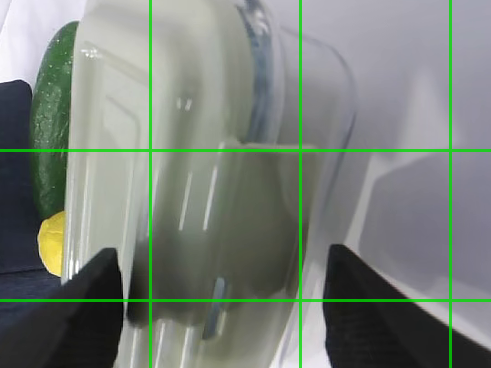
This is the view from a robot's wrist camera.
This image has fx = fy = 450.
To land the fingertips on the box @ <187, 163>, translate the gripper 7 millimetres left, 38 millimetres up and 11 millimetres back.
